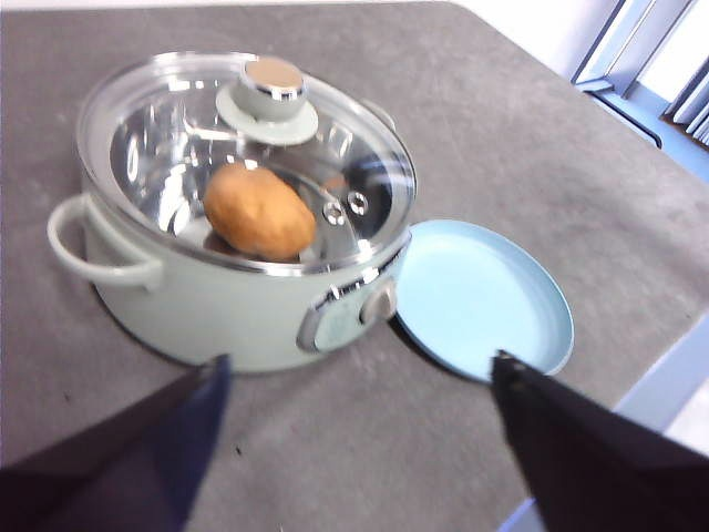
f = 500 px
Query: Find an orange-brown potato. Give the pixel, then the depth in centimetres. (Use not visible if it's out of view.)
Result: column 256, row 211, 37.8 cm
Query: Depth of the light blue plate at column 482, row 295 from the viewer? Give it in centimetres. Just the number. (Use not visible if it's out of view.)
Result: 52.7
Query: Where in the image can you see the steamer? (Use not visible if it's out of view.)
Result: column 222, row 299
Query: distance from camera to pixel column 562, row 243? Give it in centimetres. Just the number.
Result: 63.8
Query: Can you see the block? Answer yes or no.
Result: no
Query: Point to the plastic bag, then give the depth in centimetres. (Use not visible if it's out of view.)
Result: not visible
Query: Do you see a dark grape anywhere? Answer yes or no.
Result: no
